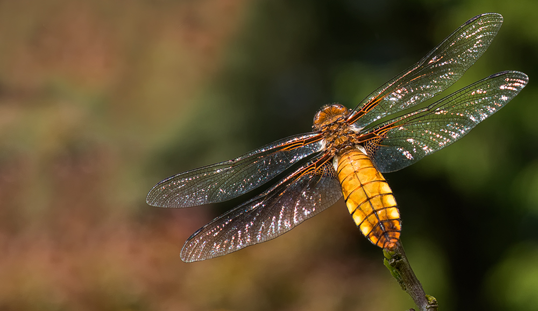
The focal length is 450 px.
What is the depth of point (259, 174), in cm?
9.8
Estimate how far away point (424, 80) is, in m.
0.096
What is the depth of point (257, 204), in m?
0.093
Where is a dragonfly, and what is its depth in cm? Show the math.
Pixel: (345, 153)
Opposite edges: (181, 249), (520, 72)
Size in the image = sqrt((520 - 181)**2 + (249 - 72)**2) = 382 px
Actual size ~ 7.8 cm
Depth = focal length * actual size / size in the image = 450 * 7.8 / 382 = 9.2 cm
